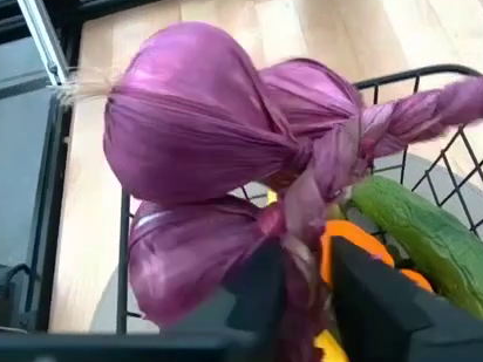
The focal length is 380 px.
(1) After spinning the image half a turn, is the basket located at (413, 169) on the right-hand side?
A: yes B: no
Solution: B: no
(2) Which way should the gripper drift, right or left, to bump into the cucumber located at (462, 267)?
A: left B: right
Solution: B: right
